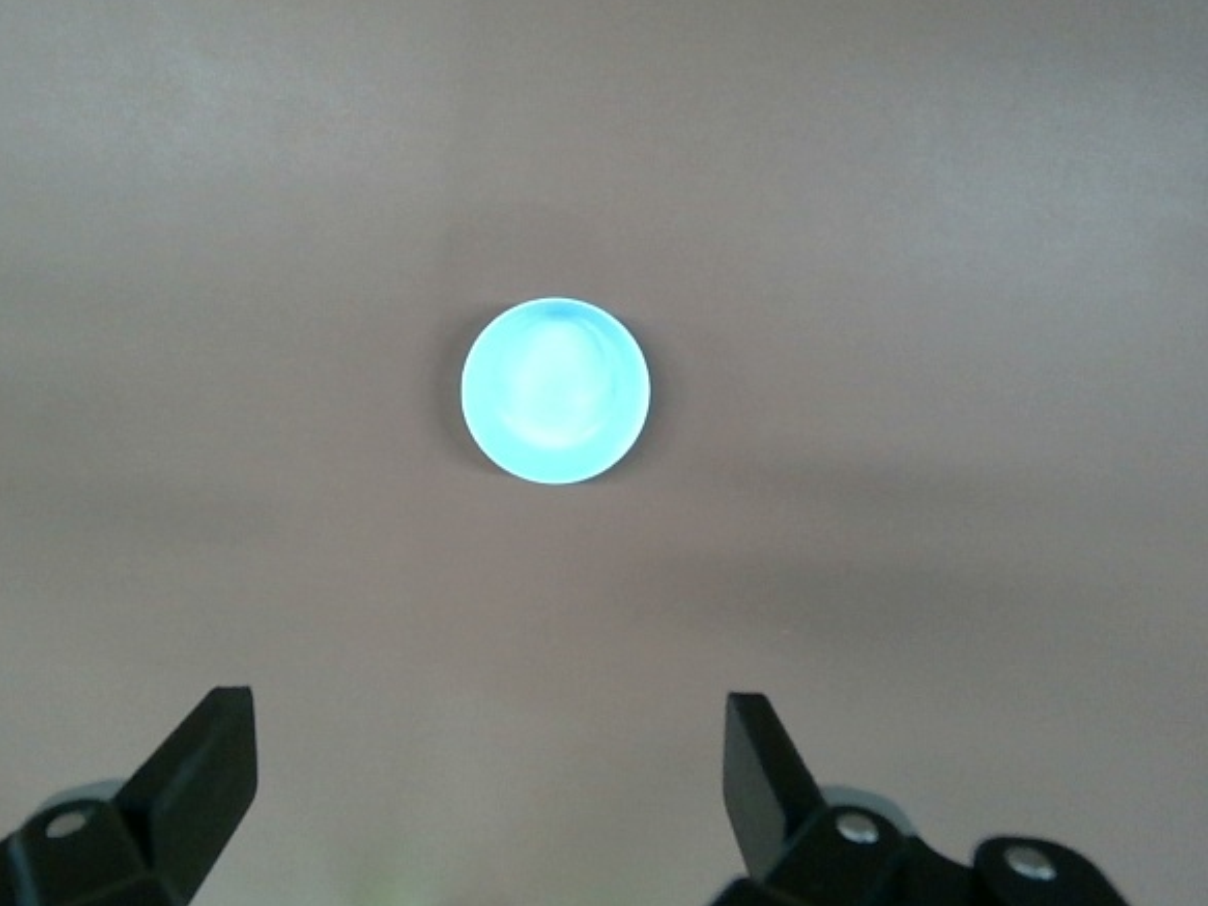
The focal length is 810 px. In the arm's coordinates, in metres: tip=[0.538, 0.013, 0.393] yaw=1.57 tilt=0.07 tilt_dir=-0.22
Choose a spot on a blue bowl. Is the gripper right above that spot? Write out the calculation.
Blue bowl: pixel (556, 390)
Going straight down, the gripper lands at: (537, 403)
Error right in the picture: about 0.014 m
Error up in the picture: about 0.008 m
Picture right, in the arm's axes = (cos(yaw), sin(yaw)) = (cos(1.57), sin(1.57)) = (0.001, 1.000)
Picture up, in the arm's axes = (-sin(yaw), cos(yaw)) = (-1.000, 0.001)
Move = error right * picture right + error up * picture up = 0.014 * (0.001, 1.000) + 0.008 * (-1.000, 0.001) = (-0.008, 0.014) m
Target = tip + move = (0.538, 0.013) + (-0.008, 0.014) = (0.530, 0.027) m
Distance to move = sqrt((-0.008)^2 + 0.014^2) = 0.016 m
Lined up (within 0.02 m)? 0.016 < 0.02, so yes
